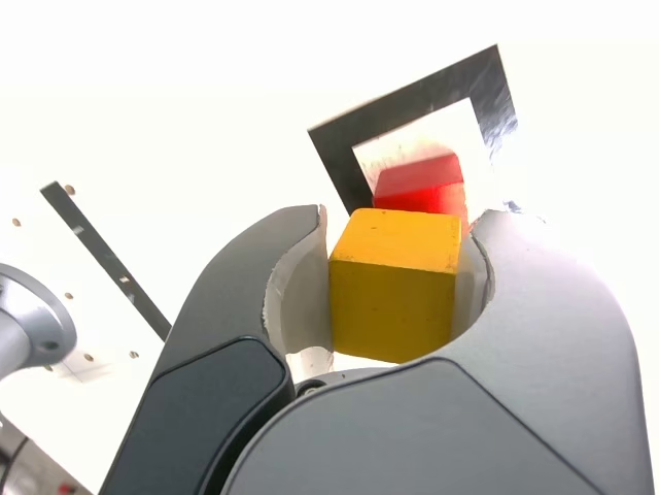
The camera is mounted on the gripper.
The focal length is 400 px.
Q1. Tell me how far into the scene pixel [496, 78] sits, measured from the camera. Measure in centimetres. Use a full sentence.
A1. The z-distance from the camera to pixel [496, 78] is 18.2 centimetres.

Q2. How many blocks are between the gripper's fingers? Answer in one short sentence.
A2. There is one block between the fingers.

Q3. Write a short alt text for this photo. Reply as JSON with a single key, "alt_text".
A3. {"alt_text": "A gray robot gripper holds a block above a white surface with dark tape markings."}

Q4. how far away is the red cube at [419, 186] from the camera in this shot
Measure in centimetres. Use a full sentence.
A4. The camera depth at the red cube at [419, 186] is 17.6 centimetres.

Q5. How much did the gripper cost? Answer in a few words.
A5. Can't tell from the photo.

